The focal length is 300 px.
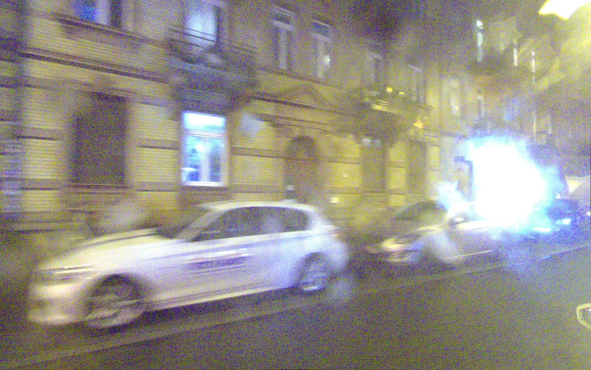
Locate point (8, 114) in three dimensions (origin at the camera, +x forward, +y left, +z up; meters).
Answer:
(6.32, 6.03, 1.46)

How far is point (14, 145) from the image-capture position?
6.42 meters

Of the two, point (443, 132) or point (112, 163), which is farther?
point (443, 132)

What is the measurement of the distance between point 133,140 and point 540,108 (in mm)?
23206

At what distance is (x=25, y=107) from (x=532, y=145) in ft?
75.2

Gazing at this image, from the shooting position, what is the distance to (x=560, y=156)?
68.7ft

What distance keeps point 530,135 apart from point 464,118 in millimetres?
7151

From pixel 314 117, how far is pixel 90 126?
6.39 metres

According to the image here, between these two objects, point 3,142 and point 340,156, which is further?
point 340,156

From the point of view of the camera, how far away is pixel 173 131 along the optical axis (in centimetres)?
807

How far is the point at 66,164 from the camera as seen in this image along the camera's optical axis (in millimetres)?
7012

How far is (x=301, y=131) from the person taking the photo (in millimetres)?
10124

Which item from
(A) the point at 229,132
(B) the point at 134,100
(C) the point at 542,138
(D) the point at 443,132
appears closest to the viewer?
(B) the point at 134,100

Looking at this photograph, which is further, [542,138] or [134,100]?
[542,138]

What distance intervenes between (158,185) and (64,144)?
214 cm

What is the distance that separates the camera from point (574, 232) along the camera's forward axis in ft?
33.9

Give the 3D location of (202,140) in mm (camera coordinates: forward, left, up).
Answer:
(8623, 2718, 1275)

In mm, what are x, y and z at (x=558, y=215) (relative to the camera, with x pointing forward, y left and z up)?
(10443, -8970, -948)

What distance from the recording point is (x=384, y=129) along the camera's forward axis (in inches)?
479

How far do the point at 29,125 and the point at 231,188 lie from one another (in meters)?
4.69

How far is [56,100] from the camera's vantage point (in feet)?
22.2

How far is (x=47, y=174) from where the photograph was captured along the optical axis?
6.71 meters

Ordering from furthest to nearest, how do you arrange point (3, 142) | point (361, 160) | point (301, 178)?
point (361, 160) → point (301, 178) → point (3, 142)
